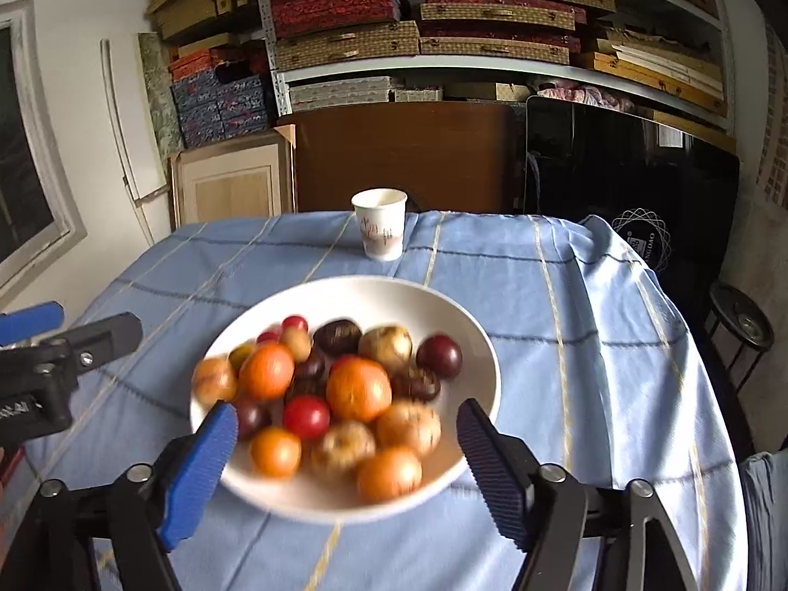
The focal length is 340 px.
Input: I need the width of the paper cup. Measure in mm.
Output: Somewhere near 59 mm.
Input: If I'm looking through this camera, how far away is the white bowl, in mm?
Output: Roughly 360 mm from the viewpoint.
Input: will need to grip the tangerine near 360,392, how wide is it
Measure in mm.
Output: Probably around 46 mm.
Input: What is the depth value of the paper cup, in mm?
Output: That's 457 mm.
